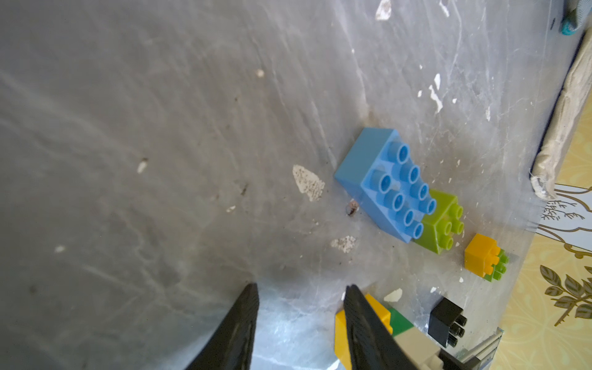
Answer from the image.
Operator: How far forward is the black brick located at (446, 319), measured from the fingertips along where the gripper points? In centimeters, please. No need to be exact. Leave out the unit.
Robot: 7
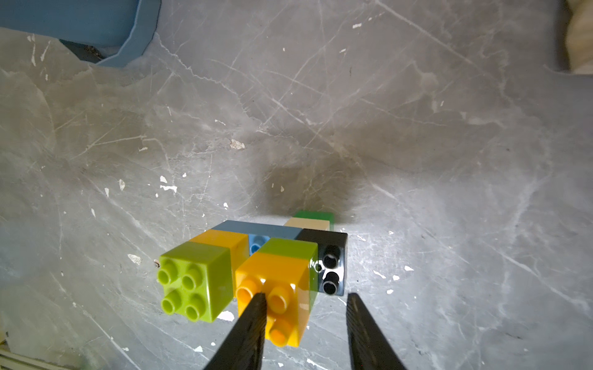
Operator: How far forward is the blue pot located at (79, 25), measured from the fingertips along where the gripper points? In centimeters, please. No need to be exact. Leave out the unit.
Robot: 13
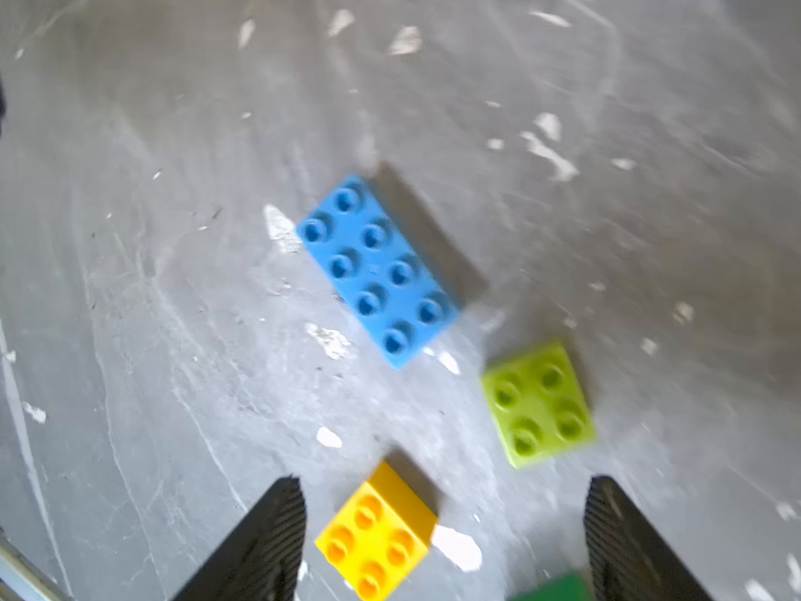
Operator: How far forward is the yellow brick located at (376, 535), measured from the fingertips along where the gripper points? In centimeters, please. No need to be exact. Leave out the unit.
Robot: 4
